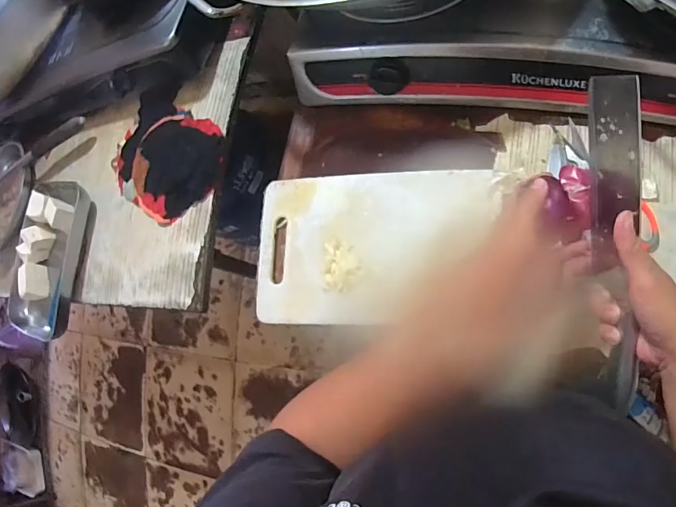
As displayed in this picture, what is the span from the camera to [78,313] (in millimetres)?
1923

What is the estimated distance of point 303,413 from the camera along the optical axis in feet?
1.139

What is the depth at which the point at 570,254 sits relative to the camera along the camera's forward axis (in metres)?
0.376

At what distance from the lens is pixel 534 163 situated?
57.2 centimetres

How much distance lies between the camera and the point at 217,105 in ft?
2.283

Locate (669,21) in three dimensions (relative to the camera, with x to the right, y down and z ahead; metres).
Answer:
(0.395, -0.320, 0.460)

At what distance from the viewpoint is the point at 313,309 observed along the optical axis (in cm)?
63.9

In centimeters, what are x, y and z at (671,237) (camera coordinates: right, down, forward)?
(40.9, -2.9, 49.5)

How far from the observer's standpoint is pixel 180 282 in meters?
0.653

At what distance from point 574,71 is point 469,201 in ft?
0.716

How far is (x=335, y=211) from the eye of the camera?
0.650 meters

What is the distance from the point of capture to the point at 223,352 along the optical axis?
1.530 metres

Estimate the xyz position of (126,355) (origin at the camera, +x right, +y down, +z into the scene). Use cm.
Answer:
(-86.1, 36.6, 175.8)
